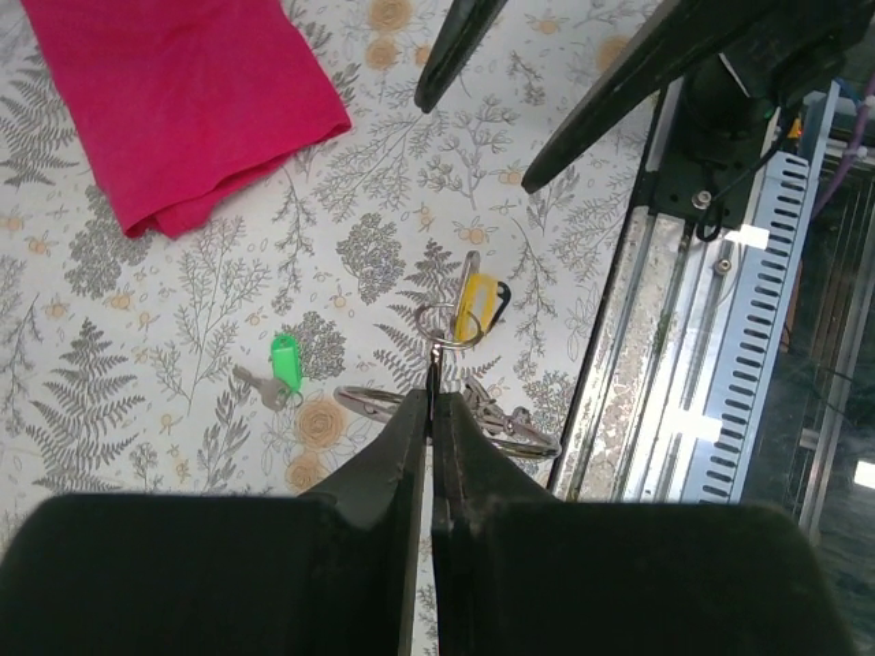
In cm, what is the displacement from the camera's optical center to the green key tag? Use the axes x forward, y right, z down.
(42.3, -12.5, 1.1)
